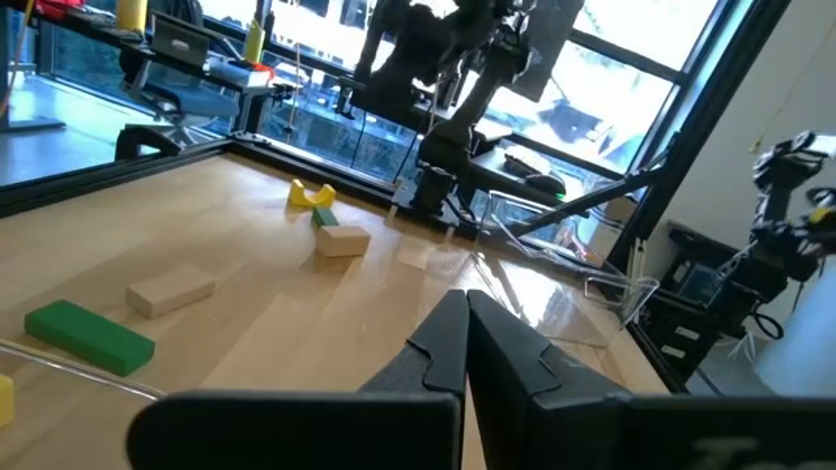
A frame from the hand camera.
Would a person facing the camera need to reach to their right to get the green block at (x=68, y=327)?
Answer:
Yes.
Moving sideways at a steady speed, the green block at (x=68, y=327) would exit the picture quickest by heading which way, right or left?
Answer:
Left.
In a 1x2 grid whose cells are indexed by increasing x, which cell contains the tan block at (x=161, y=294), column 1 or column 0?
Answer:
Column 0.
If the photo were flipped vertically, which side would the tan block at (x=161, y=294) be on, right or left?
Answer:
Left.
